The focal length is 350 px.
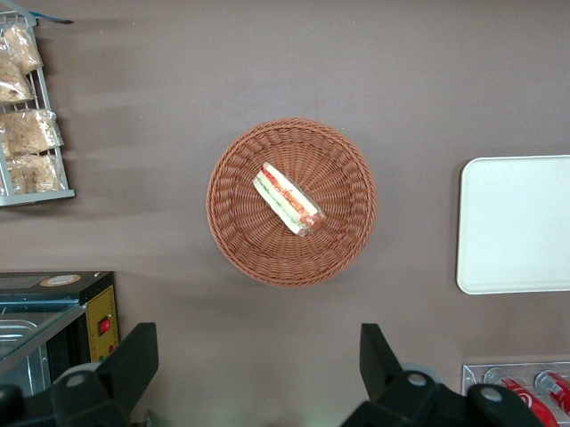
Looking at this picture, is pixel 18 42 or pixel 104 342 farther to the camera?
pixel 104 342

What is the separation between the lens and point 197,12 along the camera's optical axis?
569 millimetres

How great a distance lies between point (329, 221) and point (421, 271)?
0.207m

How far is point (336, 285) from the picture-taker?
65.0cm

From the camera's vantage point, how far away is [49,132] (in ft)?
1.814

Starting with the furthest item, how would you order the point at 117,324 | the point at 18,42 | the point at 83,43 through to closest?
the point at 117,324
the point at 83,43
the point at 18,42

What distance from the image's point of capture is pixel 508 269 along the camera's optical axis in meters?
0.647

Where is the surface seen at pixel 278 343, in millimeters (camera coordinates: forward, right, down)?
(664, -18, 242)

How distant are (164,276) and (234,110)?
32.8 centimetres

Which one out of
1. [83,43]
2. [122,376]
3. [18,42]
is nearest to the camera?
[122,376]

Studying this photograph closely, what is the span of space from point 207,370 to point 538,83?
0.799 metres

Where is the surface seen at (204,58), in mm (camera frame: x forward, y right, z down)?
(580, -140, -270)

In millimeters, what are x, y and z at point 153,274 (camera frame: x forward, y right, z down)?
(640, -249, 105)

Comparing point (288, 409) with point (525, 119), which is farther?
point (288, 409)

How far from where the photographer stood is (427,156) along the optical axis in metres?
0.615

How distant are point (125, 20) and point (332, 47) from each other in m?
0.347

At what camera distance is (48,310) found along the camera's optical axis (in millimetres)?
523

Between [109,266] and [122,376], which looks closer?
[122,376]

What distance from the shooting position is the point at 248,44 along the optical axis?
0.579m

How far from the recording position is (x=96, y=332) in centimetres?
57.8

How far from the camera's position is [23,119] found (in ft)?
1.776

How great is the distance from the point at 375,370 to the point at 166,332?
0.639 meters

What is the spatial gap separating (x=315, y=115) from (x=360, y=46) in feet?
0.444
